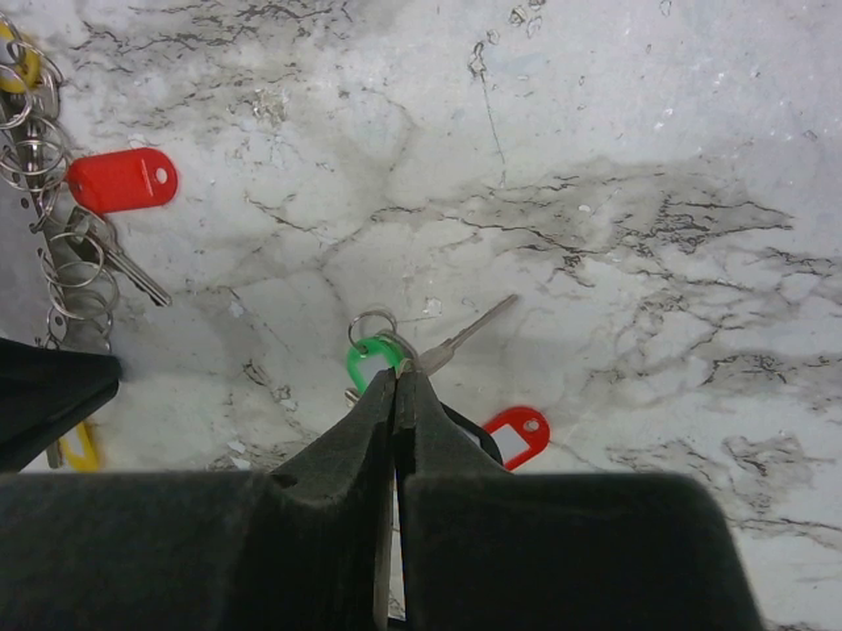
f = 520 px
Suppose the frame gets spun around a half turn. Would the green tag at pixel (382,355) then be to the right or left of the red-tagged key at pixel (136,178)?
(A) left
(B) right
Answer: A
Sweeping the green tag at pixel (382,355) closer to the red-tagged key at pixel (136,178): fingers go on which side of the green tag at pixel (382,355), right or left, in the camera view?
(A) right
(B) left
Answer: A
